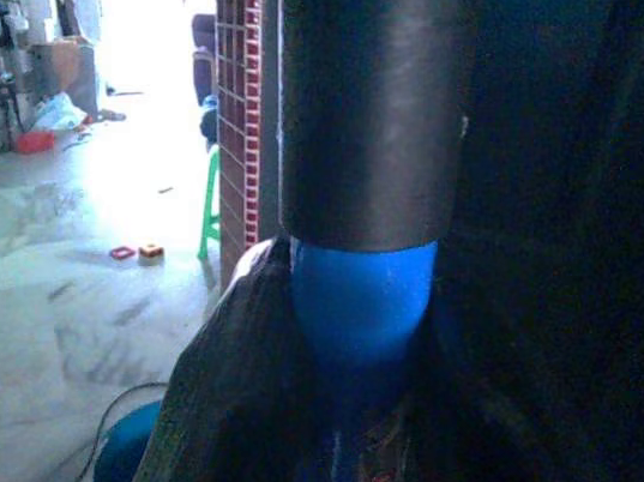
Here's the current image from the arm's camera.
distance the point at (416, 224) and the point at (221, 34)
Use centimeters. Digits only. 74.5
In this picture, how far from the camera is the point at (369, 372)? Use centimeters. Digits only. 7.0
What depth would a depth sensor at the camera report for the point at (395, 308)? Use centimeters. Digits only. 6.6
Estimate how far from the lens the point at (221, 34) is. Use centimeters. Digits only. 72.0
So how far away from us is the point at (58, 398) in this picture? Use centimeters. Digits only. 107.4
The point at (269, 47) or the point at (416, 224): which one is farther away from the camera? point at (269, 47)
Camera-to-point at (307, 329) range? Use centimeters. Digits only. 7.0
